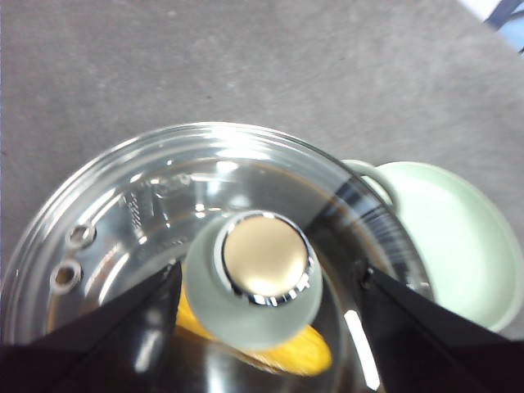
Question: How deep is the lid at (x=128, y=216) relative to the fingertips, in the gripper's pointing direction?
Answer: 11.7 centimeters

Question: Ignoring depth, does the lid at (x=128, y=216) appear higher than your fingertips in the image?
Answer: yes

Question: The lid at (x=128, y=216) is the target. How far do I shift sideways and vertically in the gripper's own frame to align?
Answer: 9.5 centimeters left and 2.9 centimeters down

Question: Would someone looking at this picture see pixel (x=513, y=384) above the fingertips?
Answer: no

